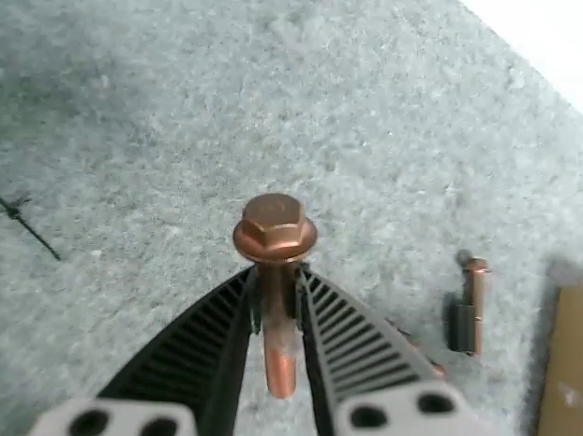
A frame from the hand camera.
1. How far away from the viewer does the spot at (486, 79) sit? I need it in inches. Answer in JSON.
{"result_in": 15.5}
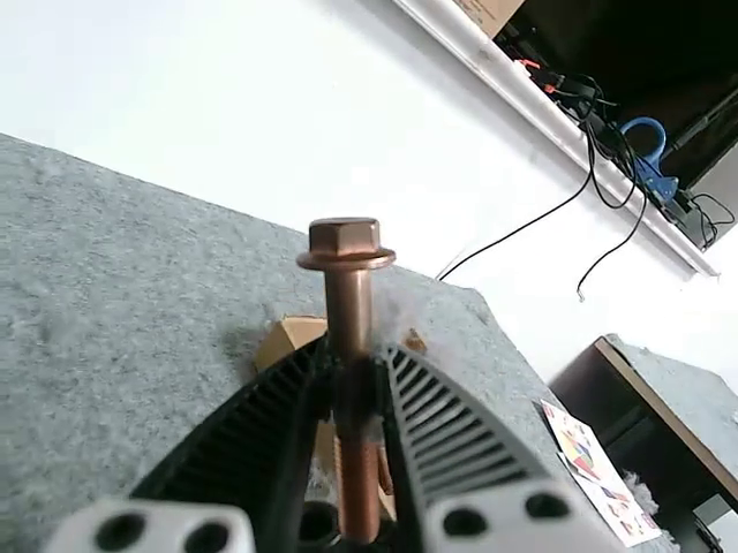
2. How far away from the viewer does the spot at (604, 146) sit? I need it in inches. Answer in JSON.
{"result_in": 25.8}
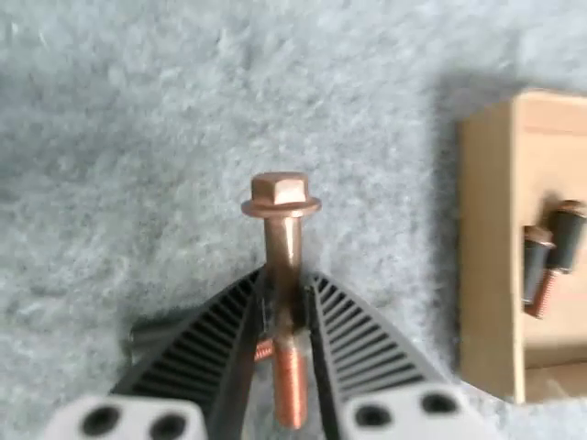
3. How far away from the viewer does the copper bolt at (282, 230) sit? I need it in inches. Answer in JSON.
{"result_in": 4.4}
